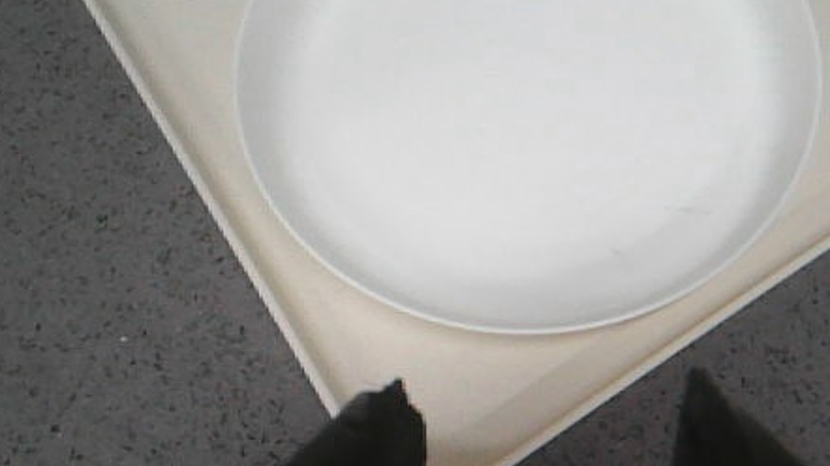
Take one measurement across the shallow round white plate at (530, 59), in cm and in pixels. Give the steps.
Physical span ≈ 18.5 cm
Edge pixels: (237, 85), (819, 85)
Span in pixels = 819 - 237 = 582 px
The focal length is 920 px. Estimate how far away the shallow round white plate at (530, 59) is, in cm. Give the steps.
Depth = focal length × physical span / span in pixels = 920 × 18.5 / 582 = 29.2 cm
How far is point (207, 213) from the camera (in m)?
0.293
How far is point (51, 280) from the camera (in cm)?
28.4
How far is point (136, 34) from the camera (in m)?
0.317
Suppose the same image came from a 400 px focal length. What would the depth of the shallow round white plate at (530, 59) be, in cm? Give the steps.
Depth = focal length × physical span / span in pixels = 400 × 18.5 / 582 = 12.7 cm
